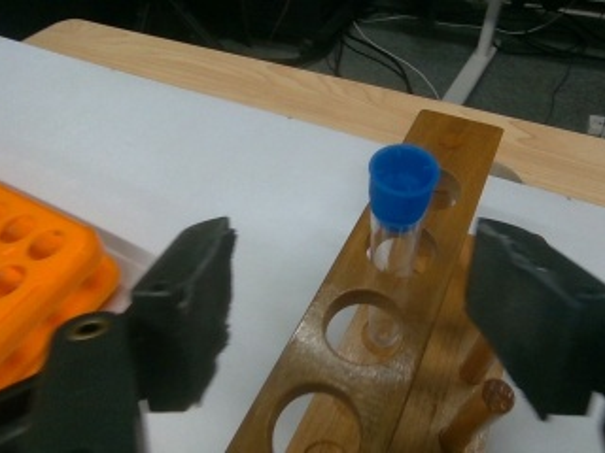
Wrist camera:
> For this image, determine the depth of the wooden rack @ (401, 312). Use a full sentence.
The z-distance from the camera to the wooden rack @ (401, 312) is 11.6 cm.
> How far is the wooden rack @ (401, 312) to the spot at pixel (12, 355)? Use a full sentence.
The wooden rack @ (401, 312) and the spot at pixel (12, 355) are 17.4 cm apart.
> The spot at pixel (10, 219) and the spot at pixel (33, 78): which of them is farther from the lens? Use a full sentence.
Measured from the camera, the farther of the spot at pixel (10, 219) and the spot at pixel (33, 78) is the spot at pixel (33, 78).
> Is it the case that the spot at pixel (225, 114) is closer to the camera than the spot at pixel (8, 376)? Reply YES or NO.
NO
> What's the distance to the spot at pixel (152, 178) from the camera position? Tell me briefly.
The depth of the spot at pixel (152, 178) is 29.0 cm.
